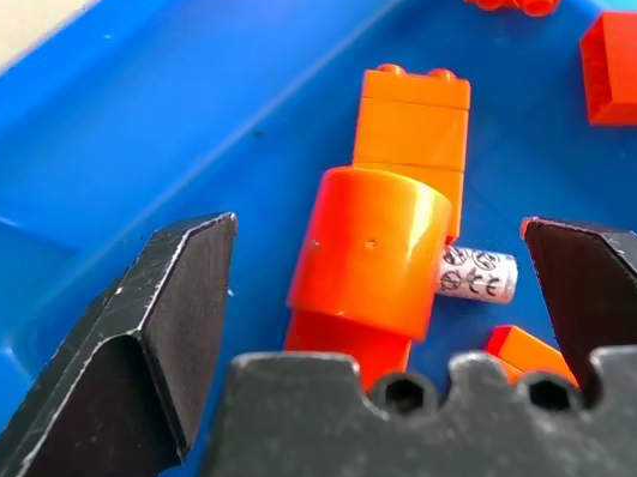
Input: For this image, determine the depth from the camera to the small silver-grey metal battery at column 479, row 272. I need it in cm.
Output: Around 12.5 cm.
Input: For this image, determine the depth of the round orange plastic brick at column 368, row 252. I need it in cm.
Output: Around 9.6 cm.
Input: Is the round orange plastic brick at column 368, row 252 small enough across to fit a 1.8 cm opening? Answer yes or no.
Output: No.
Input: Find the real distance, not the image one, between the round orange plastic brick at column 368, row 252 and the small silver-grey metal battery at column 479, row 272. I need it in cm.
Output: Around 4.3 cm.
